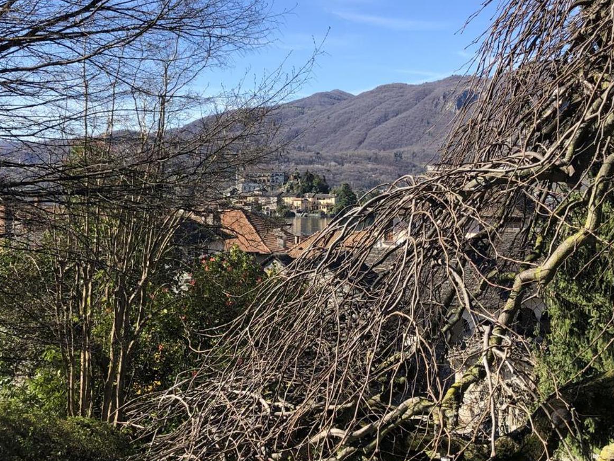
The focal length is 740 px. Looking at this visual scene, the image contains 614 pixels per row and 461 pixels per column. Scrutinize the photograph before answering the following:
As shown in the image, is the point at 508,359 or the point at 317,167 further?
the point at 317,167

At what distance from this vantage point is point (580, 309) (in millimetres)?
9971

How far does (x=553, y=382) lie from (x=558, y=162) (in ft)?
3.47

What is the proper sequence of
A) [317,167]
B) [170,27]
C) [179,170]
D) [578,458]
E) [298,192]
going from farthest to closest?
[317,167]
[298,192]
[179,170]
[170,27]
[578,458]

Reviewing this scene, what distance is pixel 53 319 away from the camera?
870cm

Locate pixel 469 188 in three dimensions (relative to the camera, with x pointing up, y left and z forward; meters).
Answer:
(0.21, -0.79, 3.59)

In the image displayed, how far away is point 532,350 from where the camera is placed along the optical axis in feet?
10.6

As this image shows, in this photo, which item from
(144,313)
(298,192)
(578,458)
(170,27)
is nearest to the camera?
(578,458)

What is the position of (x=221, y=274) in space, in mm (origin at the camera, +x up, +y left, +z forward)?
(-636, 1249, 10827)

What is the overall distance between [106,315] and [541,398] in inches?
312

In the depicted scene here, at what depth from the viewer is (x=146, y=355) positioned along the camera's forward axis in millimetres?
10139

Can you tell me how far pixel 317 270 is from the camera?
12.8 ft

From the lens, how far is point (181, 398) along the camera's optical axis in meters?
4.96

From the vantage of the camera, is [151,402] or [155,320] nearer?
[151,402]

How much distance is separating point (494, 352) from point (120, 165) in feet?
11.2

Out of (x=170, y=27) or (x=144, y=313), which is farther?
(x=144, y=313)

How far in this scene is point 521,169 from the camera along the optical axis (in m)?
3.40

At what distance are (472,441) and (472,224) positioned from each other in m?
1.07

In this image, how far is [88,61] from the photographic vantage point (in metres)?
4.91

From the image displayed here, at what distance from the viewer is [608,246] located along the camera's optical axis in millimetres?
3171

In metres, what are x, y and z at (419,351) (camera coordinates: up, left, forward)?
(-0.55, -0.52, 3.47)

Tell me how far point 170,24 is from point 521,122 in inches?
102

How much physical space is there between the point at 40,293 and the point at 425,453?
21.3 feet
